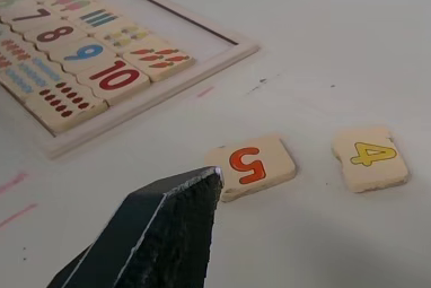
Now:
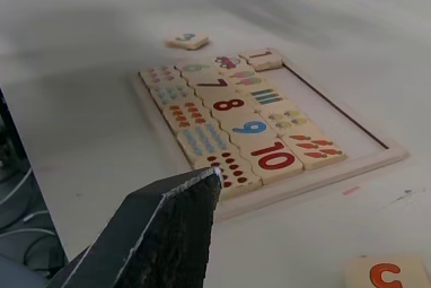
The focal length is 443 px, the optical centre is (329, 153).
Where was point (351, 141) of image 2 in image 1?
[198, 45]
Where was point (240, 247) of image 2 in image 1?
[94, 171]
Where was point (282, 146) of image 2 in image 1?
[124, 64]
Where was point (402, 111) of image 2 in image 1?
[248, 5]
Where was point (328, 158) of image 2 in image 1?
[176, 65]
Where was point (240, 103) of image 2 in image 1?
[69, 30]
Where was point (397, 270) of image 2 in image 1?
[256, 151]
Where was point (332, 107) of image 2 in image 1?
[174, 16]
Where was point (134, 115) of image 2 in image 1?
out of view
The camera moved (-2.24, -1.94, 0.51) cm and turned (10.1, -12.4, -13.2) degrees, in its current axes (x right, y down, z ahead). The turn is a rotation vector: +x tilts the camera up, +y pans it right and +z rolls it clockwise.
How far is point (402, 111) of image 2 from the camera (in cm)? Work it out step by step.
Match in image 1: (248, 5)
Lens distortion: small
Without the rotation = (248, 5) rotated by (-10.1, 12.4, 13.2) degrees = (371, 85)
Shift in x = 371 - 402 = -31 px
Pixels from centre = 371 - 329 = 42 px
Depth = (focal length · move right - pixels from centre · move ahead) / shift = (443 · (-2.24) - 42 · 0.51) / (-31) = (-992.32 - 21.42) / (-31) = -1013.74 / (-31) = 32.7 cm
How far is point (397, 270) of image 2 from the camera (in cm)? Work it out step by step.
Match in image 1: (256, 151)
Lens distortion: small
Without the rotation = (256, 151) rotated by (-10.1, 12.4, 13.2) degrees = (345, 223)
Shift in x = 345 - 397 = -52 px
Pixels from centre = 345 - 329 = 16 px
Depth = (focal length · move right - pixels from centre · move ahead) / shift = (443 · (-2.24) - 16 · 0.51) / (-52) = (-992.32 - 8.16) / (-52) = -1000.48 / (-52) = 19.2 cm
